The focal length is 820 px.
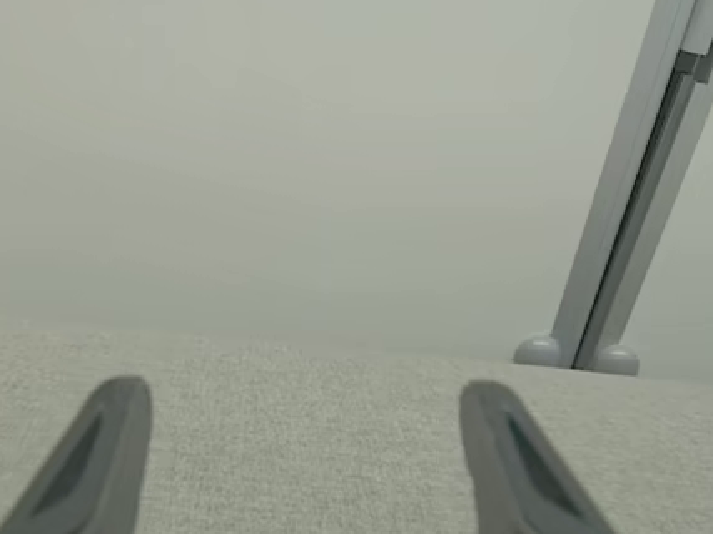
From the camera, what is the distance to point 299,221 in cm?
66.0

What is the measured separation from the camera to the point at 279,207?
0.655 meters

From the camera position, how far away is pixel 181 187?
64.4cm

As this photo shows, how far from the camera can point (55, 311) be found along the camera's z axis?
2.226 ft

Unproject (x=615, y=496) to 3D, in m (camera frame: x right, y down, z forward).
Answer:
(0.096, 0.086, 0.300)

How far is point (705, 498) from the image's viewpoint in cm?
30.7

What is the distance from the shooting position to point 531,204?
666 millimetres

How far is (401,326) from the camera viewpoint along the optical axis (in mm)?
702

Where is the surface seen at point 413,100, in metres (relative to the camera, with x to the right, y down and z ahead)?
(0.041, -0.122, 0.629)

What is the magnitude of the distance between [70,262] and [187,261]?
0.313ft

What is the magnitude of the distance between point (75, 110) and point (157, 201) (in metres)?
0.089

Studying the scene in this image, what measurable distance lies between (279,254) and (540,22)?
0.262m

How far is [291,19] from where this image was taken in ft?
1.972

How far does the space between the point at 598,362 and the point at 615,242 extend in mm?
108

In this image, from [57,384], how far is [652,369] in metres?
0.564

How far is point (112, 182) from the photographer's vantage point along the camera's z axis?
640 millimetres

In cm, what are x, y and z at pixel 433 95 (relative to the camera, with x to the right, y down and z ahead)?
(5.6, -12.5, 62.9)

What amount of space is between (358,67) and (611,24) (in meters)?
0.185
